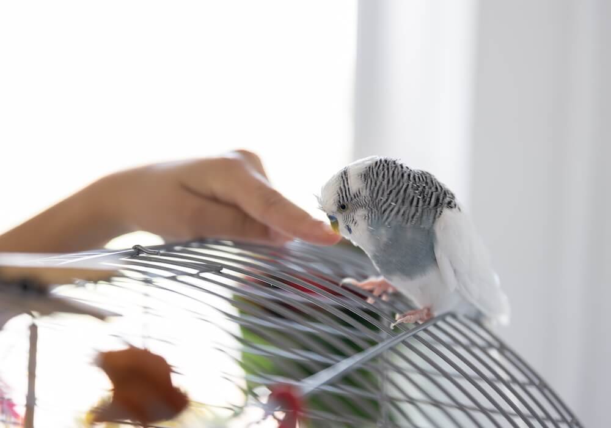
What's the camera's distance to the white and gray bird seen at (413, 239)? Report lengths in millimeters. 471 mm
